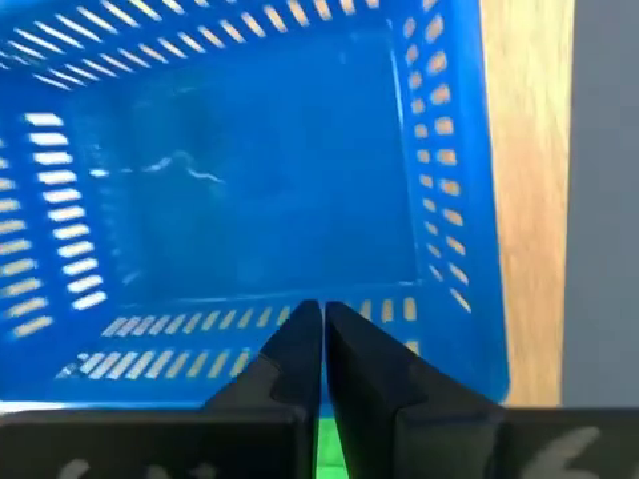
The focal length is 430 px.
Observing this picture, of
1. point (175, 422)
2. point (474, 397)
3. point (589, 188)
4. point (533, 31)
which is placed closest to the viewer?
point (175, 422)

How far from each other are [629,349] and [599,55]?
0.129m

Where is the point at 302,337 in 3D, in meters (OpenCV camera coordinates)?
(-0.003, 0.019, 0.082)

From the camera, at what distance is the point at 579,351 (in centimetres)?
21.0

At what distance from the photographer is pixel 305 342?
79mm

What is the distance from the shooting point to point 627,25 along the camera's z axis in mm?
176

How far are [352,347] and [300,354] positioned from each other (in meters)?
0.010

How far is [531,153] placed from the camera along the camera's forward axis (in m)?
0.155

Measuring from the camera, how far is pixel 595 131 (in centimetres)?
18.7

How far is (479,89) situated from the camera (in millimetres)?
106

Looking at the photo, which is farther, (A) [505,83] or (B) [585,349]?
(B) [585,349]

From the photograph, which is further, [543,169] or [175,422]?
[543,169]

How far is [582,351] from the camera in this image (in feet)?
0.687

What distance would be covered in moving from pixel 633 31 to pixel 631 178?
0.057 metres

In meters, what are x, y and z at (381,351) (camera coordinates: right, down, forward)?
(0.011, 0.020, 0.077)

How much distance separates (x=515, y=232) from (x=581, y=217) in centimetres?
5.4

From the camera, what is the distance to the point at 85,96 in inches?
6.70

